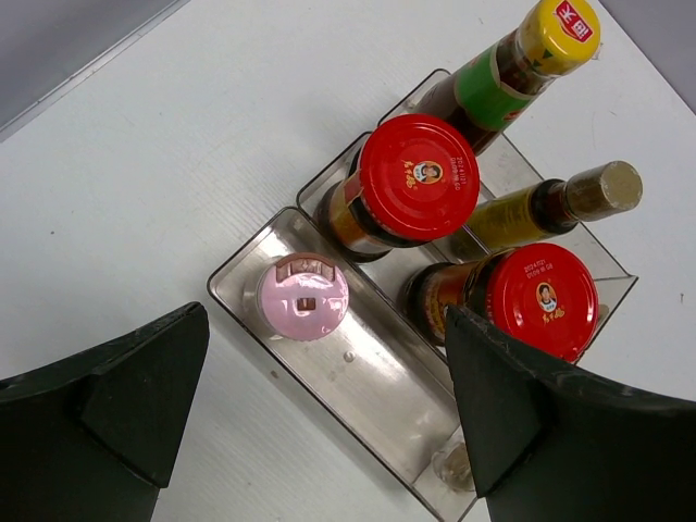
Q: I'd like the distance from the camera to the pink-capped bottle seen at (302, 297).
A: 22.2 centimeters
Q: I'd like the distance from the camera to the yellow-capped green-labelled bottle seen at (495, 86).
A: 21.1 centimeters
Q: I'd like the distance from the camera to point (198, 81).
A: 33.0 centimeters
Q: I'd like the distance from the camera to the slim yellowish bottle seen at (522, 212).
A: 27.8 centimeters
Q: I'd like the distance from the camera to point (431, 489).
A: 31.8 centimeters
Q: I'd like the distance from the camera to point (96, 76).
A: 31.2 centimeters
